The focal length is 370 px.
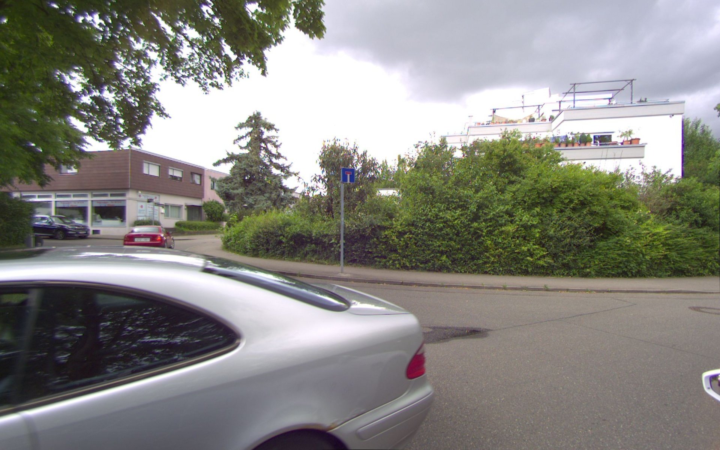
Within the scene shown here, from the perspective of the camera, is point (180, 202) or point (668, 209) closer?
point (668, 209)

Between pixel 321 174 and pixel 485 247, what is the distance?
24.2ft

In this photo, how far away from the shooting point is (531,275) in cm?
1058

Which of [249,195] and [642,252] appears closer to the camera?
[642,252]

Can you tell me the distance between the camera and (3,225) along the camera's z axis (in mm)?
17729

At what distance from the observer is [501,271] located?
11132 mm

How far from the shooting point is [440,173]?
474 inches

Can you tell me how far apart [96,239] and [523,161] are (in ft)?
84.5

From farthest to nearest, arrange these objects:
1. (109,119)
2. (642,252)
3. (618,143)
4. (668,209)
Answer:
(618,143), (668,209), (642,252), (109,119)

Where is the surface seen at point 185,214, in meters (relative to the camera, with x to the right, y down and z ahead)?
(-18.21, -1.30, 37.89)

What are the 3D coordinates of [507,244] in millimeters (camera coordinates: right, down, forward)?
(4364, 494, 11149)

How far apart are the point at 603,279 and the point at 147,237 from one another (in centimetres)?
1737

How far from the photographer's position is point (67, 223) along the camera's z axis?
26.3m

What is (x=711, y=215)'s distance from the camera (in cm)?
1291

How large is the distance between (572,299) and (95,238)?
1126 inches

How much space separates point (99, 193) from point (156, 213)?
27.6 feet

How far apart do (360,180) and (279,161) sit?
1059cm

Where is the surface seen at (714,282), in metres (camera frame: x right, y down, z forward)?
(9.93, 1.49, 10.41)

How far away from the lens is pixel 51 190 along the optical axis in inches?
1284

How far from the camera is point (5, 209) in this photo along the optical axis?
17.7m

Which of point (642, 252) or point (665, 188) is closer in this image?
point (642, 252)

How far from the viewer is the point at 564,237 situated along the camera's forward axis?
10.9 meters

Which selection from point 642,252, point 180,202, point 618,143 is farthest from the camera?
point 180,202
